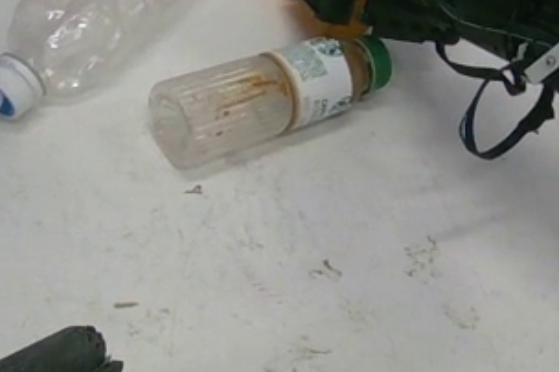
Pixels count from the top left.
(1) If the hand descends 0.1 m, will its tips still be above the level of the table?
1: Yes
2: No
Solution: 1
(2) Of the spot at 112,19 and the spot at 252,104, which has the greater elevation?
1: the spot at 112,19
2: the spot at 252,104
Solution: 2
